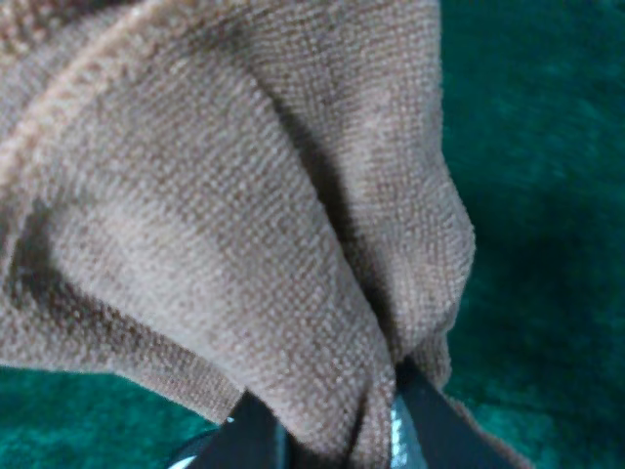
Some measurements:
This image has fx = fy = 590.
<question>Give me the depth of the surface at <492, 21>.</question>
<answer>14 inches</answer>
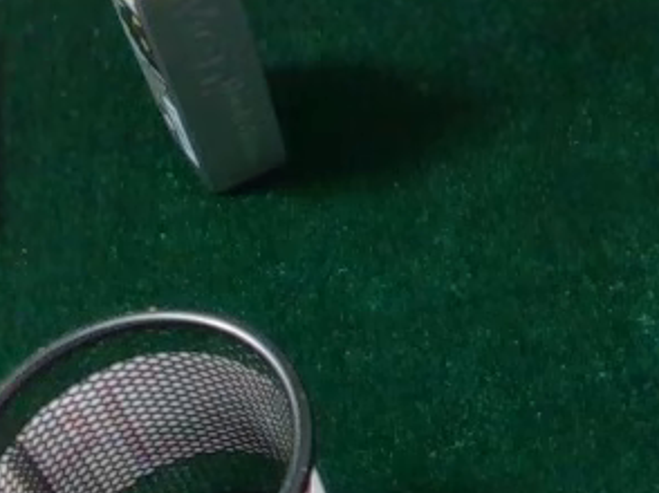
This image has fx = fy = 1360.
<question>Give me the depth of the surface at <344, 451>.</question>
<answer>17 inches</answer>
